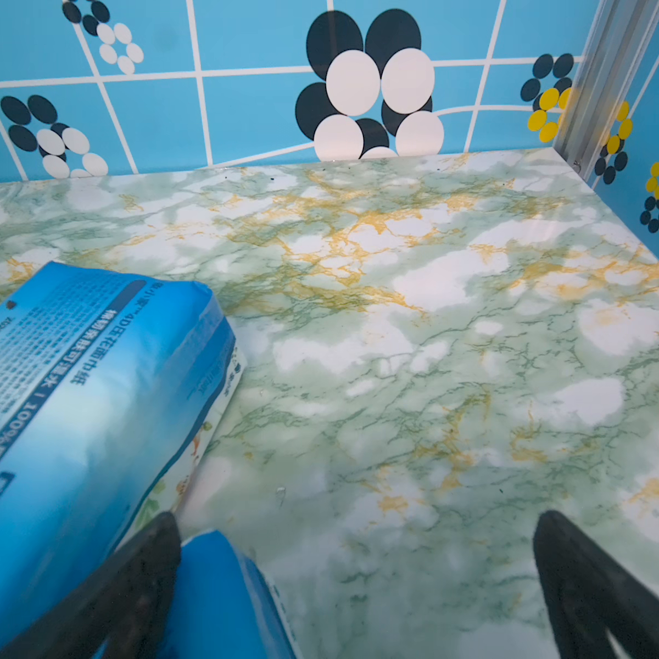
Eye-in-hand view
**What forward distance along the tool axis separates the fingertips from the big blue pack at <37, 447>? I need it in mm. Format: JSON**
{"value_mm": 23}

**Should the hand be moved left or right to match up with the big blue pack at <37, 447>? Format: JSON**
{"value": "left"}

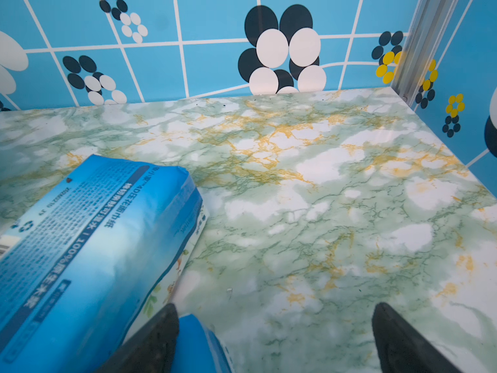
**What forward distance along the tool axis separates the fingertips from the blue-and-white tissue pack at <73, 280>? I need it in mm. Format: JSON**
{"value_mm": 16}

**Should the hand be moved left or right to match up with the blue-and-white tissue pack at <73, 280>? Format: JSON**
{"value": "left"}

